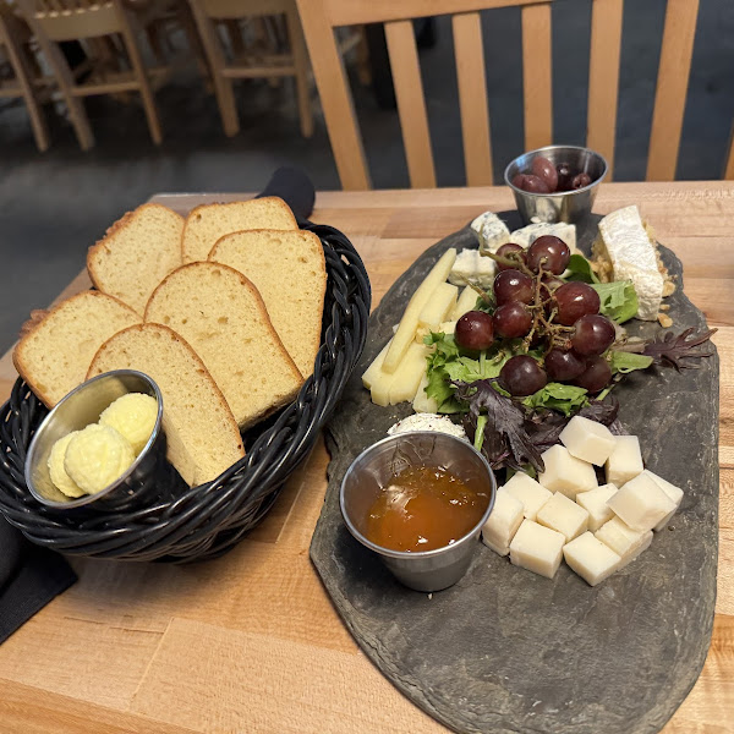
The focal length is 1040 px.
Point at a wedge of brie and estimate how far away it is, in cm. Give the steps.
Position in the image: (631, 258)
Edges: (612, 212), (656, 318)
Apparent size = √((656 − 612)² + (318 − 212)²) = 115 px
Real size ≈ 6.2 cm
Distance = focal length × real size / apparent size = 1040 × 6.2 / 115 = 56.1 cm
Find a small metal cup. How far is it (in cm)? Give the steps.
Position in the image: (379, 476)
Edges: (399, 433), (438, 590)
Apparent size = √((438 − 399)² + (590 − 433)²) = 162 px
Real size ≈ 7.3 cm
Distance = focal length × real size / apparent size = 1040 × 7.3 / 162 = 46.9 cm
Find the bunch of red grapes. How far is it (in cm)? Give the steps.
Position in the image: (542, 321)
Edges: (498, 250), (589, 392)
Apparent size = √((589 − 498)² + (392 − 250)²) = 169 px
Real size ≈ 8.5 cm
Distance = focal length × real size / apparent size = 1040 × 8.5 / 169 = 52.3 cm
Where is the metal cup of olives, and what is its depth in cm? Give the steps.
Position in the image: (556, 182)
Edges: (513, 192), (606, 171)
Apparent size = √((606 − 513)² + (192 − 171)²) = 95 px
Real size ≈ 5.6 cm
Distance = focal length × real size / apparent size = 1040 × 5.6 / 95 = 61.3 cm
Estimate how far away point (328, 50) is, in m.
0.700
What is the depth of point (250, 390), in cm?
50.5
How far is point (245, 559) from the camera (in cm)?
49.8
